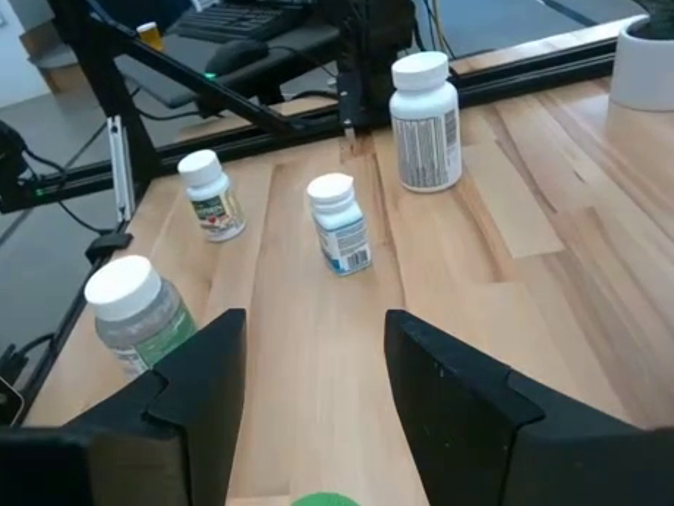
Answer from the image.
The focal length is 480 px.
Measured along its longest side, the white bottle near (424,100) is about 13.6 centimeters.
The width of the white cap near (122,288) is 4.5 centimeters.
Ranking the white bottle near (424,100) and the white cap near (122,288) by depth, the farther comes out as the white bottle.
